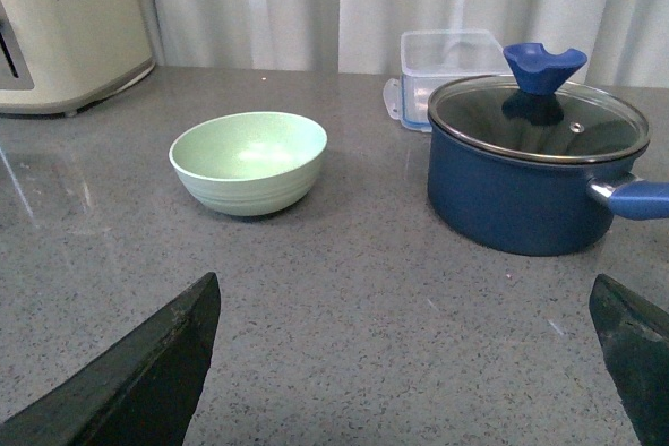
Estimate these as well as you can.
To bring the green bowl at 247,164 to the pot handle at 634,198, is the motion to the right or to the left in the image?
Right
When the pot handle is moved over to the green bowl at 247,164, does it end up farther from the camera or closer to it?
Farther
